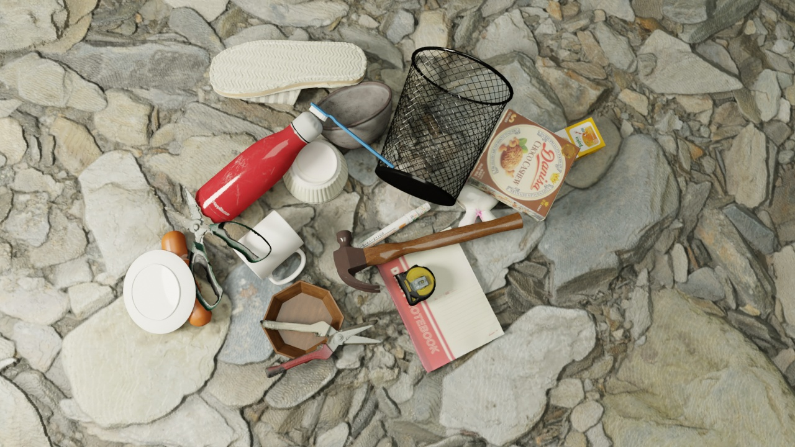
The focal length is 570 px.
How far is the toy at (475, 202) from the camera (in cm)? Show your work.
Edge pixels: (467, 183), (467, 225)
Physical size across the view ≈ 7.4 cm
Size in the image = 225 - 183 = 42 px
Depth = focal length × physical size / size in the image = 570 × 7.4 / 42 = 100.4 cm
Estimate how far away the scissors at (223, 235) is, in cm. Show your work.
Edge pixels: (181, 187), (210, 310)
Physical size across the view ≈ 19.8 cm
Size in the image = √((210 - 181)² + (310 - 187)²) = 126 px
Depth = focal length × physical size / size in the image = 570 × 19.8 / 126 = 89.6 cm
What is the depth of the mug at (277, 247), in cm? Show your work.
Edge pixels: (253, 227), (296, 277)
Physical size across the view ≈ 10.9 cm
Size in the image = √((296 - 253)² + (277 - 227)²) = 66 px
Depth = focal length × physical size / size in the image = 570 × 10.9 / 66 = 94.1 cm
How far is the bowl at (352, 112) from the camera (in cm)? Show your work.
Edge pixels: (316, 103), (392, 103)
Physical size across the view ≈ 13.0 cm
Size in the image = 392 - 316 = 76 px
Depth = focal length × physical size / size in the image = 570 × 13.0 / 76 = 97.5 cm
